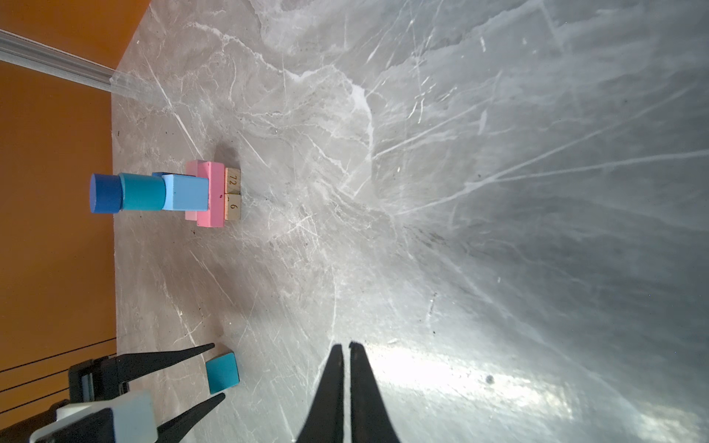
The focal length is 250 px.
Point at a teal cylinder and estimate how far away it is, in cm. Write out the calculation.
Position in the image: (144, 188)
Edge pixels: (141, 210), (142, 175)
Span in the image = sqrt((142 - 141)^2 + (210 - 175)^2) = 35 px
Actual span ≈ 2.9 cm
Depth = focal length * actual span / span in the image = 250 * 2.9 / 35 = 20.7 cm
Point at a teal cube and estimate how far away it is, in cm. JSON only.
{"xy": [222, 371], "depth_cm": 26.2}
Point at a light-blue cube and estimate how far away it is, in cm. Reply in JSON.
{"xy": [185, 188], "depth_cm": 22.5}
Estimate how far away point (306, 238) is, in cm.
20.2
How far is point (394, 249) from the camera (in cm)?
15.6
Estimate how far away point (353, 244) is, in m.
0.174
